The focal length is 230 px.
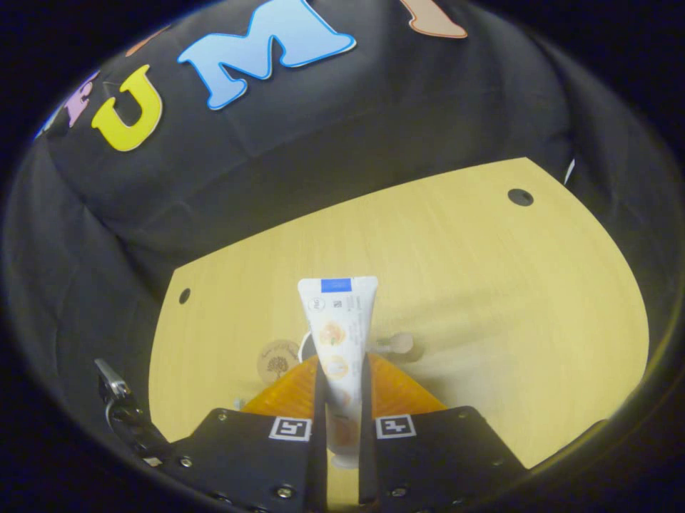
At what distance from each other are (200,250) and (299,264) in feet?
1.547

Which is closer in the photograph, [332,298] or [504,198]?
[332,298]

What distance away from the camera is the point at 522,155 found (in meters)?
0.402

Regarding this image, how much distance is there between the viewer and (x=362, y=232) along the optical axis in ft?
1.435

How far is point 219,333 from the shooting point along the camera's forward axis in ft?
1.293

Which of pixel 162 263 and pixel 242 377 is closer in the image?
pixel 242 377

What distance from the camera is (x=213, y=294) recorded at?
18.71 inches

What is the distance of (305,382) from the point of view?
10.5 cm

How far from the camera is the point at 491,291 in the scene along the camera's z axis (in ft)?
0.892

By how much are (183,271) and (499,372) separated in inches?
32.88

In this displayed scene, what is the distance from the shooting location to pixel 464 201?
39.3 cm

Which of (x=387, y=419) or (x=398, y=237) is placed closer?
(x=387, y=419)

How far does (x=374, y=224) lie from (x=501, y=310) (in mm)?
290

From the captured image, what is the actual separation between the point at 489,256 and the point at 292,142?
45.0cm

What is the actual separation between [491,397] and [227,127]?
0.704 m

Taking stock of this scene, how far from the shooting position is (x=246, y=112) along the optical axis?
35.7 cm

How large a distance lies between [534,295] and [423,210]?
0.269m

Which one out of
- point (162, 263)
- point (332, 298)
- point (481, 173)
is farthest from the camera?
point (162, 263)

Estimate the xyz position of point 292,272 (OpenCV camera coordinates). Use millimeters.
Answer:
(-98, 35, 434)

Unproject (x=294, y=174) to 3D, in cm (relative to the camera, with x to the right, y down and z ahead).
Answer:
(-11.0, -21.5, 48.6)

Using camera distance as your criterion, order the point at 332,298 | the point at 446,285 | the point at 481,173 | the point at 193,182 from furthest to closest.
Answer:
the point at 193,182, the point at 481,173, the point at 446,285, the point at 332,298

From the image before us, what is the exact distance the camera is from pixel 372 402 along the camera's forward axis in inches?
3.29

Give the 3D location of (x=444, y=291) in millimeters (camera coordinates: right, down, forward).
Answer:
(147, 57, 304)
